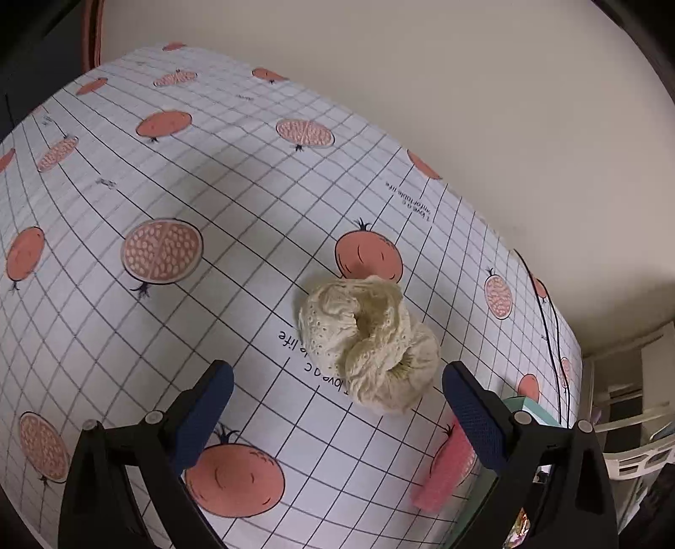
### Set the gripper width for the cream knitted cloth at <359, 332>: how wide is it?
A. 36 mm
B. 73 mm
B. 73 mm

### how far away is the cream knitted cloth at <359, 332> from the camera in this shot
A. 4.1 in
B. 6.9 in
B. 6.9 in

